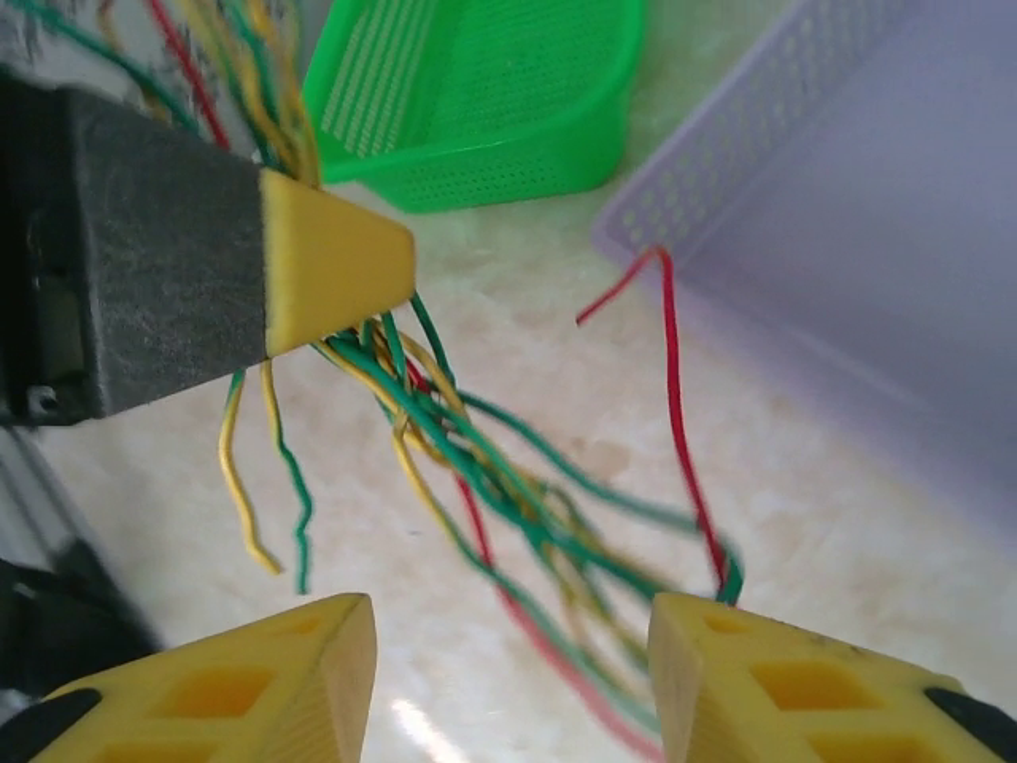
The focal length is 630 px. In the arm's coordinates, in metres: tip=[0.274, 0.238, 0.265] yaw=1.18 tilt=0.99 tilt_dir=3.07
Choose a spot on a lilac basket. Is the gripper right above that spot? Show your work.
Lilac basket: at (831, 202)
Spot straight below the gripper: (732, 675)
Offset right in the image ≈ 0.098 m
Offset up in the image ≈ 0.252 m
Image right, in the arm's axes = (cos(yaw), sin(yaw)) = (cos(1.18), sin(1.18)) = (0.381, 0.925)
Image up, in the arm's axes = (-sin(yaw), cos(yaw)) = (-0.925, 0.381)
Move = offset right * image right + offset up * image up = 0.098 * (0.381, 0.925) + 0.252 * (-0.925, 0.381) = (-0.196, 0.187) m
New position = tip + move = (0.274, 0.238) + (-0.196, 0.187) = (0.078, 0.425) m
Distance to move = sqrt((-0.196)^2 + 0.187^2) = 0.271 m
Lined up (within 0.02 m)? 0.271 >= 0.02, so no
